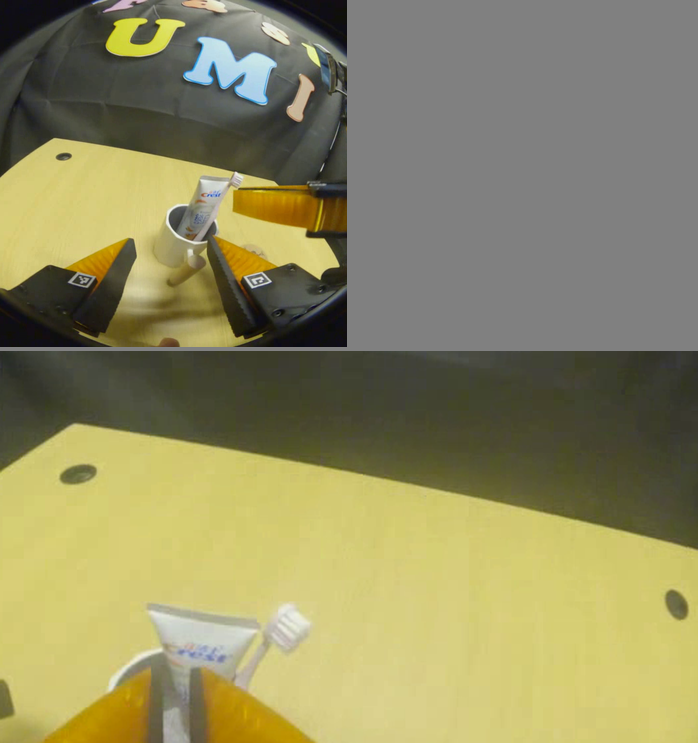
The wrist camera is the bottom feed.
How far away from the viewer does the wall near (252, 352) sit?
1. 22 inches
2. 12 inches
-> 1
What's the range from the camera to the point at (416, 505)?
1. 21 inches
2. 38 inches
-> 1
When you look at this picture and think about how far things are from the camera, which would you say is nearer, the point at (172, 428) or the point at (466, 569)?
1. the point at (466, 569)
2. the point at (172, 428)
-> 1
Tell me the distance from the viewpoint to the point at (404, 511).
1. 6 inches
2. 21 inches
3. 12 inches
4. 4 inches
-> 2
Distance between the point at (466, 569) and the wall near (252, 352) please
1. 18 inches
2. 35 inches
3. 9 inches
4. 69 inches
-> 1
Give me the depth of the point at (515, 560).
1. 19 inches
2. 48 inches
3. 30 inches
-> 1
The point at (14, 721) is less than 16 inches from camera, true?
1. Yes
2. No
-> 1
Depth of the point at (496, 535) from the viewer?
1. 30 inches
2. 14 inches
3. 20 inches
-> 3
